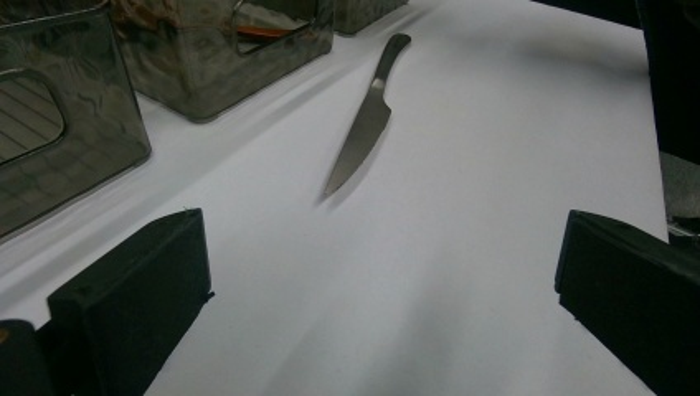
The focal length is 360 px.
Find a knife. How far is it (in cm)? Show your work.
Position in the image: (364, 131)
Edge pixels: (357, 113), (386, 126)
Size in the image = √((386 − 357)² + (126 − 113)²) = 32 px
True size ≈ 2.1 cm
Depth = focal length × true size ÷ size in the image = 360 × 2.1 ÷ 32 = 23.6 cm
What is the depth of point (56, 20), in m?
0.130
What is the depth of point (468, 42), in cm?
36.5
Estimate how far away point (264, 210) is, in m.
0.180
